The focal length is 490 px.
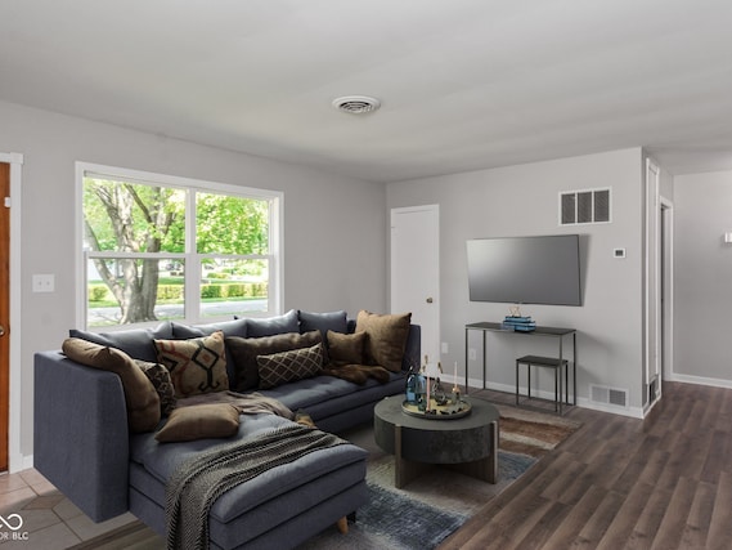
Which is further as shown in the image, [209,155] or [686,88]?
[209,155]

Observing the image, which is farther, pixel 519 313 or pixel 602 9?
pixel 519 313

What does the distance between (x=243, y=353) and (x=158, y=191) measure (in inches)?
66.4

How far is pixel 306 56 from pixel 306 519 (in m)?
2.31

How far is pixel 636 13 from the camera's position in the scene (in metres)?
2.16

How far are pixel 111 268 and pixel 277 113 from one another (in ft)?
6.08

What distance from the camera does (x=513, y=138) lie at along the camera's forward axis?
13.7ft

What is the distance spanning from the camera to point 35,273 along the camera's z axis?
11.5 ft

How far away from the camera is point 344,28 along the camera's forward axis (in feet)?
7.65

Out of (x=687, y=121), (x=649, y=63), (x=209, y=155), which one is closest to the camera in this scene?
(x=649, y=63)

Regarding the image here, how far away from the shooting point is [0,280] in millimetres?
3393

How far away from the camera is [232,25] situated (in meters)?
2.31

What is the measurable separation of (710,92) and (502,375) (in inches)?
132

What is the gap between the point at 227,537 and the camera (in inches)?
78.0

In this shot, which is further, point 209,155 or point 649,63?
point 209,155

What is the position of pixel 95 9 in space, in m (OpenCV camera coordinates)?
(-1.18, -1.16, 2.18)

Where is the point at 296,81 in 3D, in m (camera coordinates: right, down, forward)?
(-0.42, -1.17, 2.98)

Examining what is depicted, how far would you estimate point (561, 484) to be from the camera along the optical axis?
3.06 m

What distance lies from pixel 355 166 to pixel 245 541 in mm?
4072

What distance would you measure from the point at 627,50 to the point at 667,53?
0.22 metres

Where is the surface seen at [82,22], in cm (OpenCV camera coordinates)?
(-130, -116, 229)

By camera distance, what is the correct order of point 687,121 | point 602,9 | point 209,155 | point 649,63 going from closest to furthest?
point 602,9
point 649,63
point 687,121
point 209,155

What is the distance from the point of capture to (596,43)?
243 centimetres
